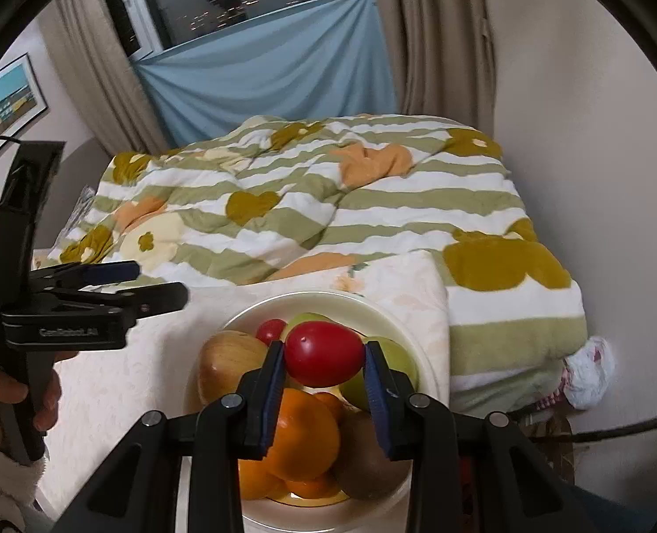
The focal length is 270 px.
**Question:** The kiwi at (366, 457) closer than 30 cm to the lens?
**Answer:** Yes.

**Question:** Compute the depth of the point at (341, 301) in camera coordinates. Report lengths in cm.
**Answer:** Estimated at 22.4 cm.

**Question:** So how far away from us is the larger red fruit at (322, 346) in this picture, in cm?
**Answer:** Somewhere near 10.2 cm.

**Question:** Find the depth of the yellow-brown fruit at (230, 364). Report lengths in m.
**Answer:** I'd estimate 0.158 m.

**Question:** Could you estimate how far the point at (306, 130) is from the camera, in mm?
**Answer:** Close to 968 mm.

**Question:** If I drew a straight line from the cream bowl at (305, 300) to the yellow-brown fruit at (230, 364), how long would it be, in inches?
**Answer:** Straight line: 3.7 in.

